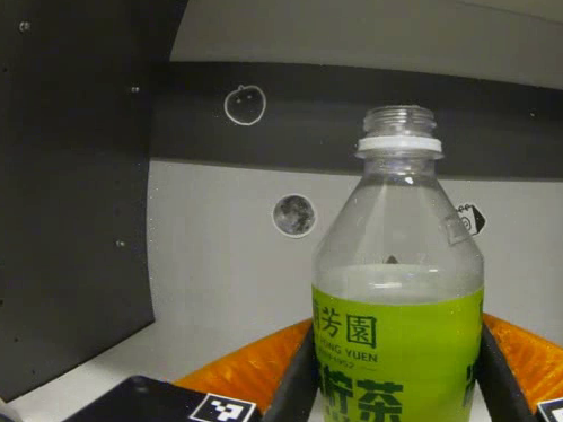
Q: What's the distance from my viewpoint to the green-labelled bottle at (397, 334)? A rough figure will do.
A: Approximately 105 millimeters.
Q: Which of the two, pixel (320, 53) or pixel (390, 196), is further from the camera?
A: Pixel (320, 53) sits farther back.
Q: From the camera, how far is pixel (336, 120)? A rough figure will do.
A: Around 301 millimeters.
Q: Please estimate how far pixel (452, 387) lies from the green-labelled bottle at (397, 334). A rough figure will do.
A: It comes to 36 millimeters.
